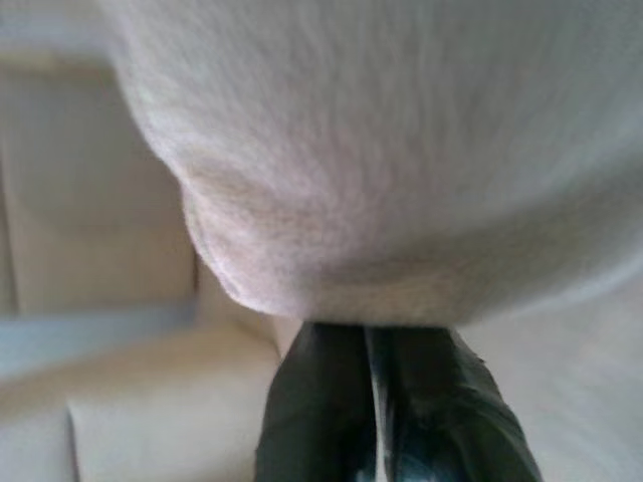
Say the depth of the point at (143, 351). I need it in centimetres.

approximately 78 cm

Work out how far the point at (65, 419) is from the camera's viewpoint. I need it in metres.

approximately 0.69 m

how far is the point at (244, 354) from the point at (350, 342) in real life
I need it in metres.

approximately 0.79 m

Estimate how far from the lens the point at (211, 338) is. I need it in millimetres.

approximately 826 mm

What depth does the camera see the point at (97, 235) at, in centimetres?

approximately 88 cm

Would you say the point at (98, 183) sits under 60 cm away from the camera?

no

